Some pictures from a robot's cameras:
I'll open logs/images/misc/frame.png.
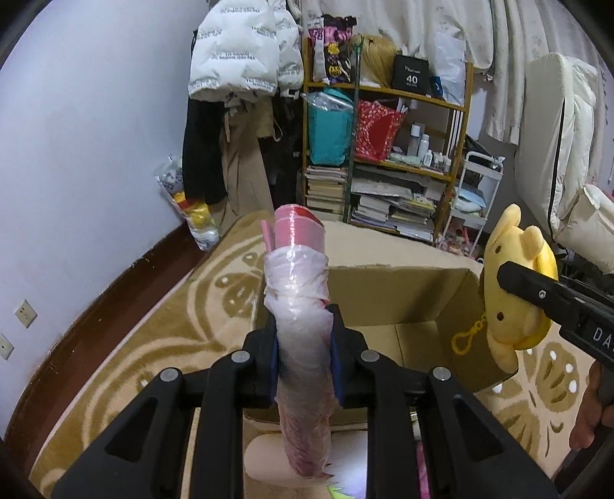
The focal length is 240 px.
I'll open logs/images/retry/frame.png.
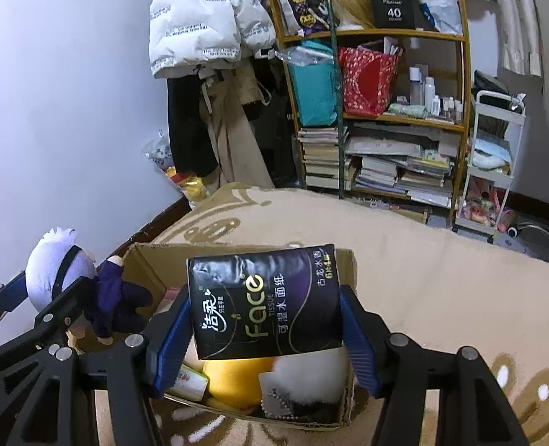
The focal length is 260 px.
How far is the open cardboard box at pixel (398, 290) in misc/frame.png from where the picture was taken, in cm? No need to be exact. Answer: Its depth is about 26 cm.
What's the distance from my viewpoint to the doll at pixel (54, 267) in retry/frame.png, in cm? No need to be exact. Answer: Estimated at 12 cm.
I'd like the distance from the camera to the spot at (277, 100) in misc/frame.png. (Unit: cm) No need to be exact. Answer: I'd estimate 94 cm.
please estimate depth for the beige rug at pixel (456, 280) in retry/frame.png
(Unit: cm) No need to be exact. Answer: 28 cm or so.
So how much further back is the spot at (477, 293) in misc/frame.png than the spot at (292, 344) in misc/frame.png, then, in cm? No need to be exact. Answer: My estimate is 12 cm.
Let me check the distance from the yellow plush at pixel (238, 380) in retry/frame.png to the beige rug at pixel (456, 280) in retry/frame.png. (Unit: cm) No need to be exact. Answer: roughly 30 cm
